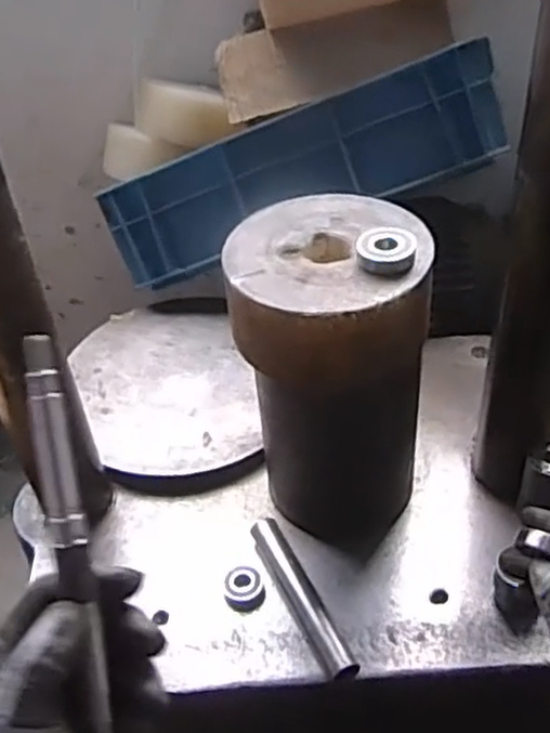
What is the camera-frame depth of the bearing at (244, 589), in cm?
64.4
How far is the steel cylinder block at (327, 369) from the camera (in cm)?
63.5
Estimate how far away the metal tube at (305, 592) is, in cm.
62.9
